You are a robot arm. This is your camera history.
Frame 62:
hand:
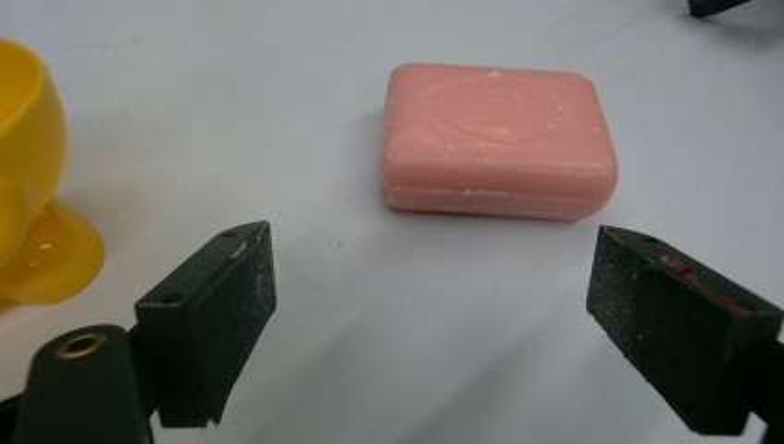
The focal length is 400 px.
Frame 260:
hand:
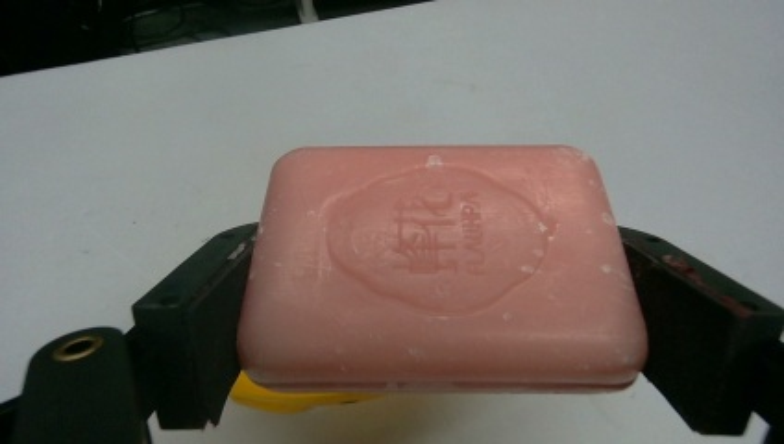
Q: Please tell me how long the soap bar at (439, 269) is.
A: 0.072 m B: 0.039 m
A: A
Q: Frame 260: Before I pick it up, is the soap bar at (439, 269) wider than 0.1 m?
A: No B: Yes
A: A
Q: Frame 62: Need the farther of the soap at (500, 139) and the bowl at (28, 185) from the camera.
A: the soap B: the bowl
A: A
